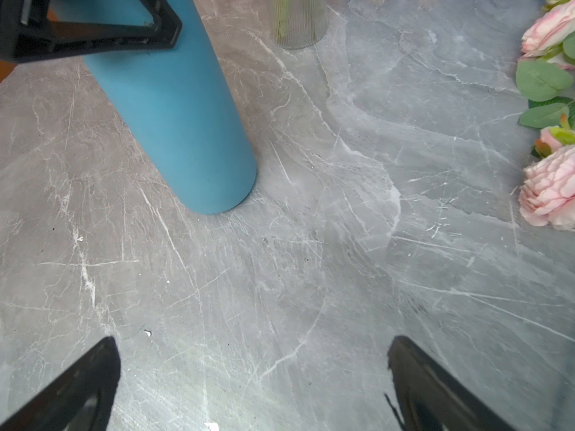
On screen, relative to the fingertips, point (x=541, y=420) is lower.
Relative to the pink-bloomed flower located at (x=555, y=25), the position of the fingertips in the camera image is lower.
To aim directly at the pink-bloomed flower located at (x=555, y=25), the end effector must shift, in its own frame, up.
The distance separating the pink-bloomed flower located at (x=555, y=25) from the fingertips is 419 mm.
